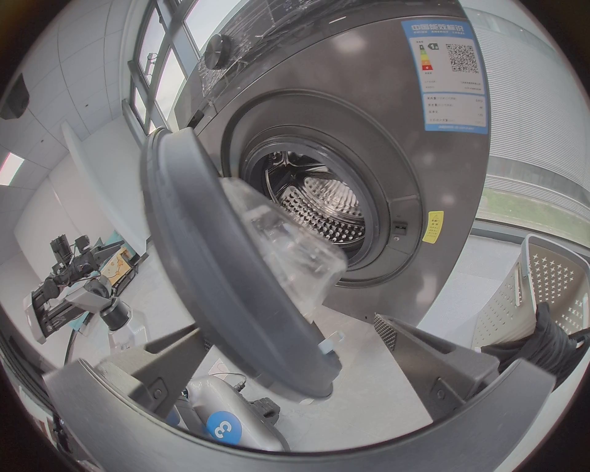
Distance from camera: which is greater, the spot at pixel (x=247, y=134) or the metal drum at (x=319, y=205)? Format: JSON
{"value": "metal drum at (x=319, y=205)"}
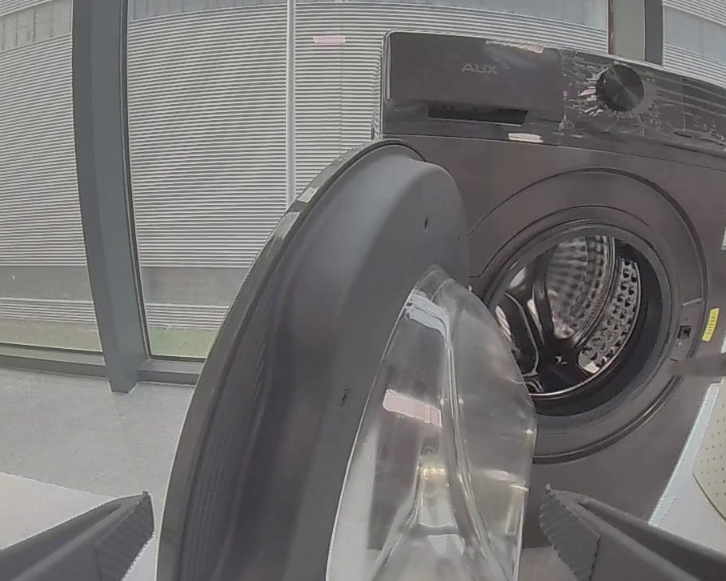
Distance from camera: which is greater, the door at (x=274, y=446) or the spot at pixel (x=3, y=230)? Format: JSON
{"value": "spot at pixel (x=3, y=230)"}
